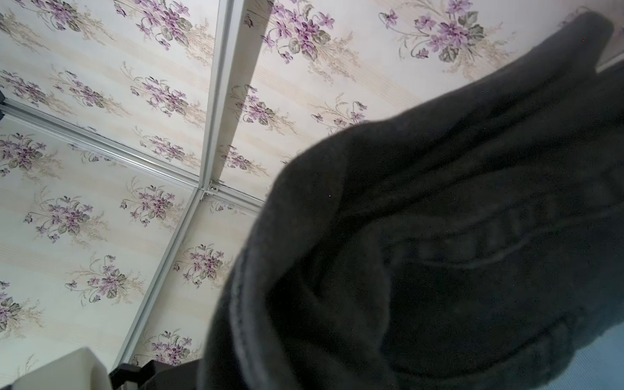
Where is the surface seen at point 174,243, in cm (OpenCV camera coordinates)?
(-40.0, 12.7, 85.5)

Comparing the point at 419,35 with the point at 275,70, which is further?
the point at 275,70

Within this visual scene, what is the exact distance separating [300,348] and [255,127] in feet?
1.985

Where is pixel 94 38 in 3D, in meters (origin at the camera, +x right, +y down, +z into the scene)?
(-0.416, -0.280, 0.534)

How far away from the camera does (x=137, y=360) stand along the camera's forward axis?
78.5cm

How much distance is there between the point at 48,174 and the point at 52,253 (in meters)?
0.206

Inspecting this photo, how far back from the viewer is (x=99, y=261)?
2.638 ft

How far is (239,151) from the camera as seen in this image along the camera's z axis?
0.740 metres

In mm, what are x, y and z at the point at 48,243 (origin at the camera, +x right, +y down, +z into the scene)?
(-688, 115, 772)

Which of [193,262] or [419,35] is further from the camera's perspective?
[193,262]

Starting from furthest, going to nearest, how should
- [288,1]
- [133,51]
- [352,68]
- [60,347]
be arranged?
[60,347], [133,51], [352,68], [288,1]

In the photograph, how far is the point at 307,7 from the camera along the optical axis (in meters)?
0.376

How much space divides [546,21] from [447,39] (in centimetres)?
10.3

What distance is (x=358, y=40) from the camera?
39.6 cm

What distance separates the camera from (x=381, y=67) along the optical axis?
423 mm

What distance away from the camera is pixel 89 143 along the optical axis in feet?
2.782

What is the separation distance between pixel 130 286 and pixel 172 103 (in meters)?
0.494

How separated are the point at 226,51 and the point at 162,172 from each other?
612 mm

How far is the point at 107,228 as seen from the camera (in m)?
0.829

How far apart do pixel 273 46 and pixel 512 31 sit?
0.327 metres

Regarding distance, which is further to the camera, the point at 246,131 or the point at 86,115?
the point at 86,115

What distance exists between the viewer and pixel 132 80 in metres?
0.610

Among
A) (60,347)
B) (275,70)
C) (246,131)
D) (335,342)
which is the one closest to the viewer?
(335,342)
